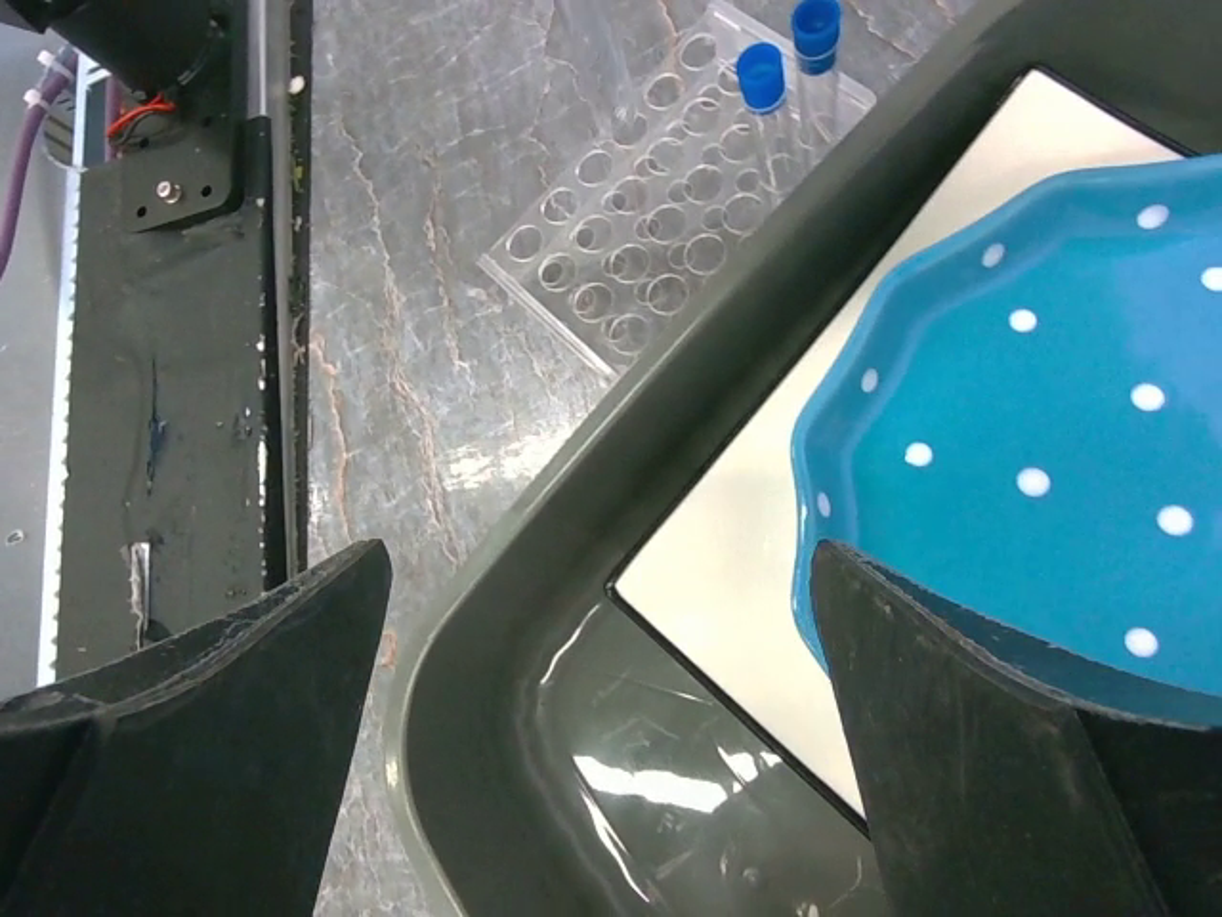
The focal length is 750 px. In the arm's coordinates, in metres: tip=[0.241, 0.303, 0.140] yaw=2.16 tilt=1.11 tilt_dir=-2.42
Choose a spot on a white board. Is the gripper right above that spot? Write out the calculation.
White board: pixel (764, 574)
Where the gripper would land: (672, 588)
Offset right in the image ≈ 0.027 m
Offset up in the image ≈ 0.005 m
Image right, in the arm's axes = (cos(yaw), sin(yaw)) = (cos(2.16), sin(2.16)) = (-0.556, 0.831)
Image up, in the arm's axes = (-sin(yaw), cos(yaw)) = (-0.831, -0.556)
Move = offset right * image right + offset up * image up = 0.027 * (-0.556, 0.831) + 0.005 * (-0.831, -0.556) = (-0.019, 0.020) m
New position = tip + move = (0.241, 0.303) + (-0.019, 0.020) = (0.222, 0.323) m
Distance to move = sqrt((-0.019)^2 + 0.020^2) = 0.028 m
Lined up (within 0.02 m)? 0.028 >= 0.02, so no
